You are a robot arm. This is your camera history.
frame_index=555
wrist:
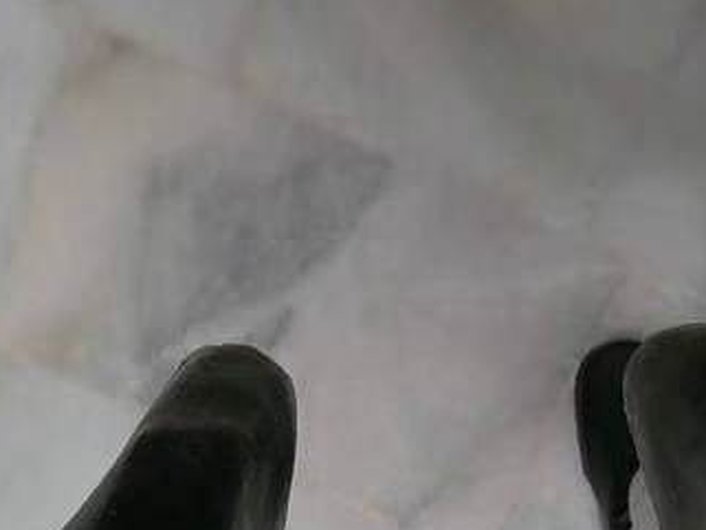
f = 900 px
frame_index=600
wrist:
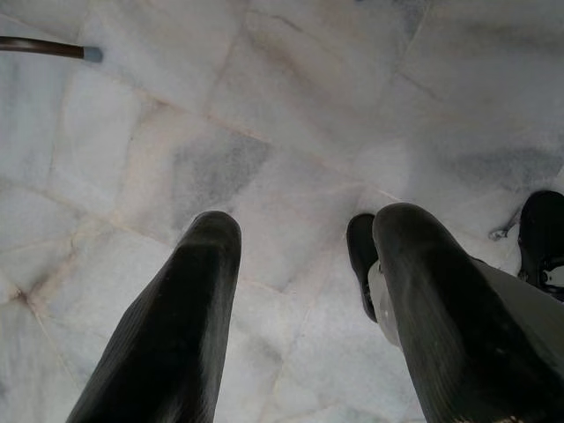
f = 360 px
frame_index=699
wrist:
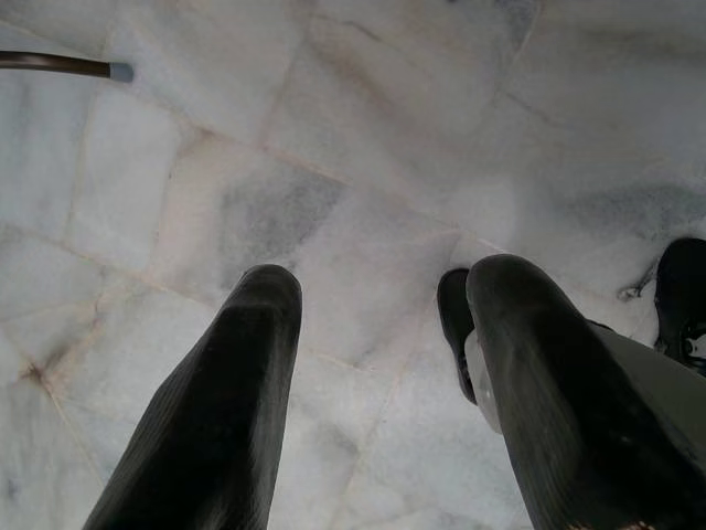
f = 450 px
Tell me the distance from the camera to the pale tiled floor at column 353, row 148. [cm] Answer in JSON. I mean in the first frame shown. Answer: {"result_cm": 65.4}
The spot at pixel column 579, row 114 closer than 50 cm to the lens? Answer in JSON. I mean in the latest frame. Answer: {"result": false}
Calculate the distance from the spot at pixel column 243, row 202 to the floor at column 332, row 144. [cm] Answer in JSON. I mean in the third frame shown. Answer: {"result_cm": 15.7}
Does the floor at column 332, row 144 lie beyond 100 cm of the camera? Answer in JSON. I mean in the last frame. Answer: {"result": false}
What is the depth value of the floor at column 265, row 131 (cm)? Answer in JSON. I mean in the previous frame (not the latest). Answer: {"result_cm": 64.6}
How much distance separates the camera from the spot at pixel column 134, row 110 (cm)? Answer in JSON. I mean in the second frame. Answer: {"result_cm": 67.5}
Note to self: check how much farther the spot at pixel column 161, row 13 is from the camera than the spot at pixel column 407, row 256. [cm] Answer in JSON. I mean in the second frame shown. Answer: {"result_cm": 57.2}
